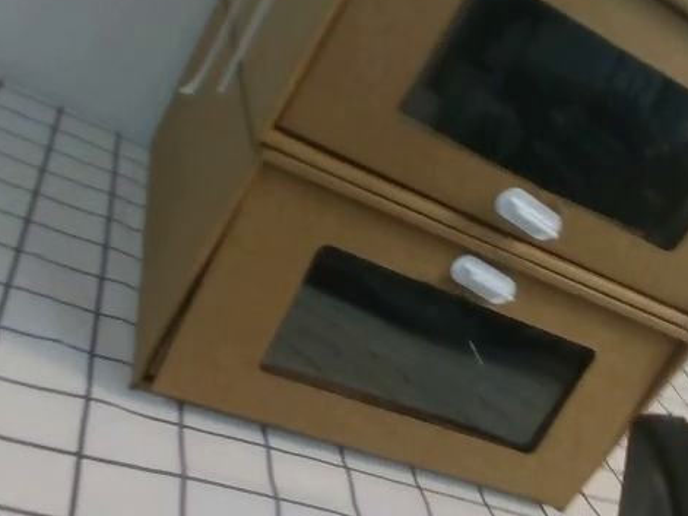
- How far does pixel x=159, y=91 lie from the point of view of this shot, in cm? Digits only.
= 72.5
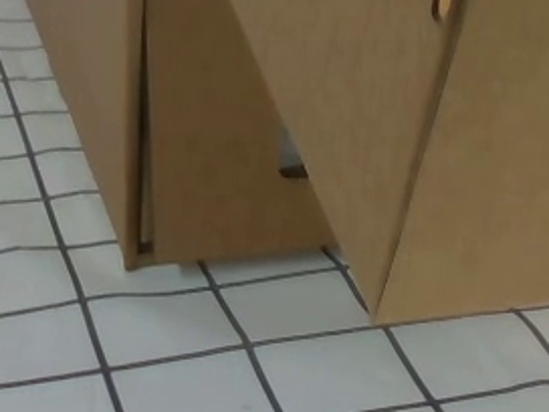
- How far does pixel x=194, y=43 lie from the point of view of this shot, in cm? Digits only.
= 39.3
